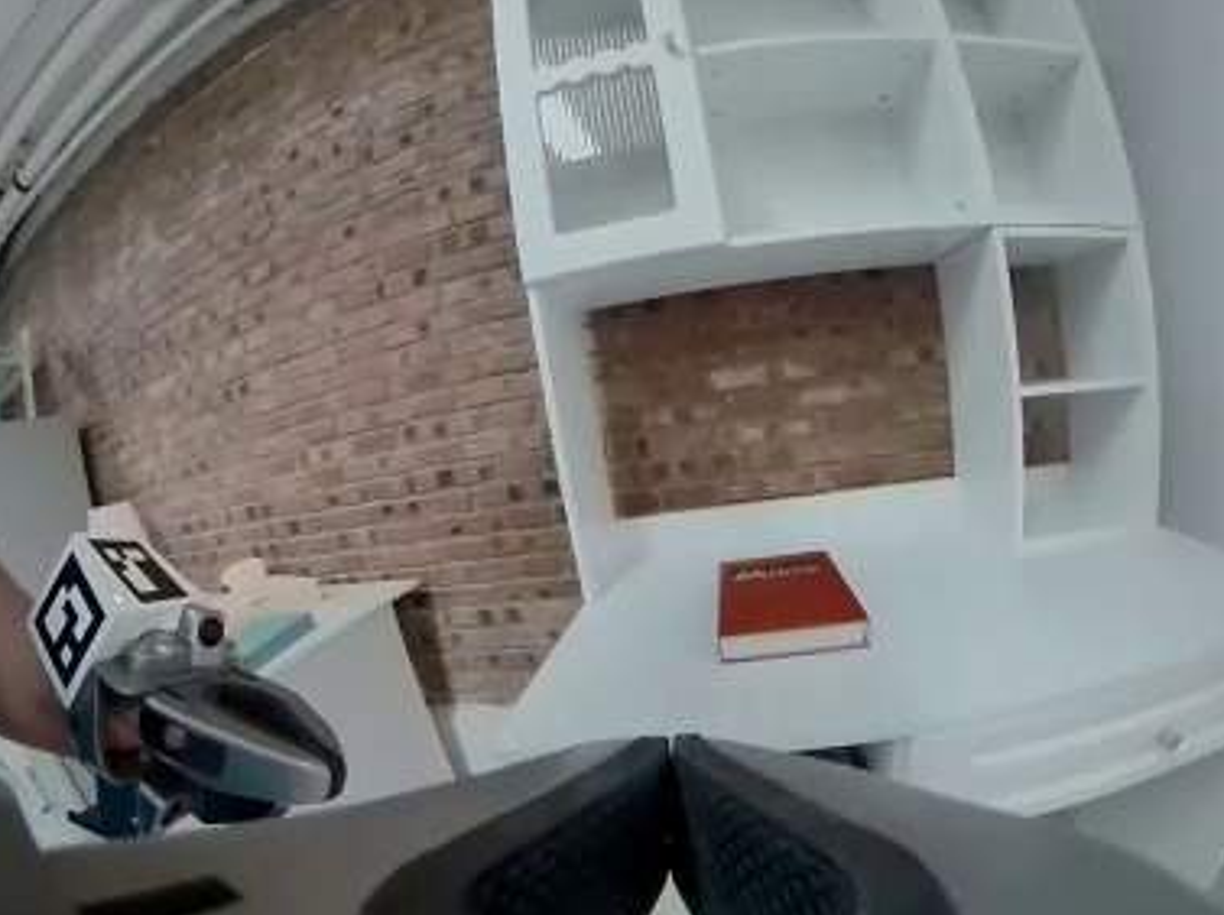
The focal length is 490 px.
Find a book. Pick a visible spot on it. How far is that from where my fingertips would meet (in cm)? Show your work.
Where the fingertips would meet: at (640, 739), depth ≈ 10.7 cm
Book: at (797, 608), depth ≈ 58.3 cm
Forward = object depth - fingertip depth = 58.3 - 10.7 = 47.6 cm
Right of the fingertips ≈ 16.0 cm
Down from the fingertips ≈ 6.9 cm
Distance = √(forward² + right² + down²) = √(47.6² + 16.0² + 6.9²) = 50.7 cm
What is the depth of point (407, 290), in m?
1.010
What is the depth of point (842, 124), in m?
0.779
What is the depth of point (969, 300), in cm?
72.0
